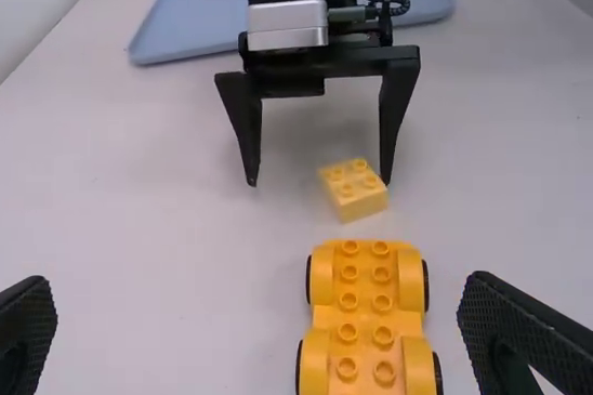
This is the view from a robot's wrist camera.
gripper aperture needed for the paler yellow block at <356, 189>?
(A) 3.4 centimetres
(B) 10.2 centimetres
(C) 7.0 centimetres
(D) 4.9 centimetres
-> A
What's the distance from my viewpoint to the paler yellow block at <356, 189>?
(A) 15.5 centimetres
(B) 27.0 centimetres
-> B
